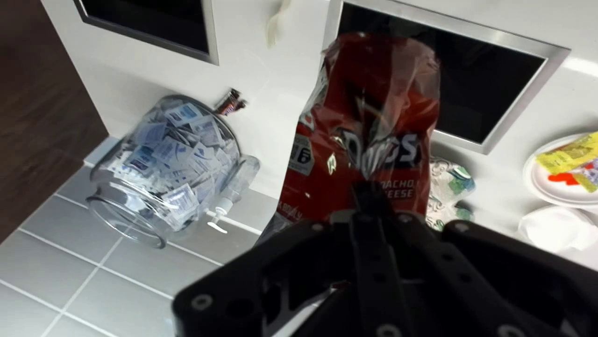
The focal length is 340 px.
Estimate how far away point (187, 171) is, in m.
0.636
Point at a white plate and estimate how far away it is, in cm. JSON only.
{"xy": [565, 195], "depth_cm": 51.2}
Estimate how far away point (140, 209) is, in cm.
63.0
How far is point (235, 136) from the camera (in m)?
0.742
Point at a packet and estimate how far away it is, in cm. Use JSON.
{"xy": [366, 124], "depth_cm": 15.3}
